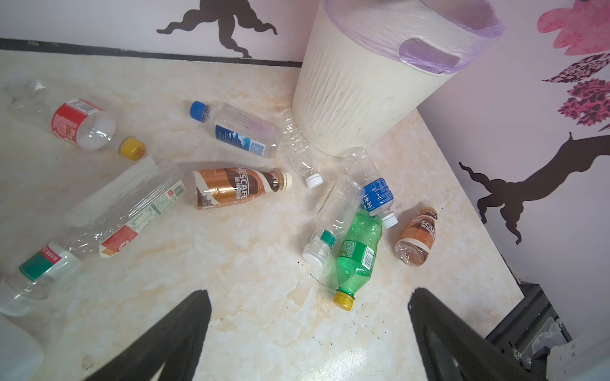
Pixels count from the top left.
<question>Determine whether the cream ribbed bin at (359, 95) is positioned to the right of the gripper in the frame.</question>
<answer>Yes</answer>
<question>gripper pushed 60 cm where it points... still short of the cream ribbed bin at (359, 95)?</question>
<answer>No</answer>
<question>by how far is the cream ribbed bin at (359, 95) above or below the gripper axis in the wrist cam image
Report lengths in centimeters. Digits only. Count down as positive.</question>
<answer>-5.1</answer>
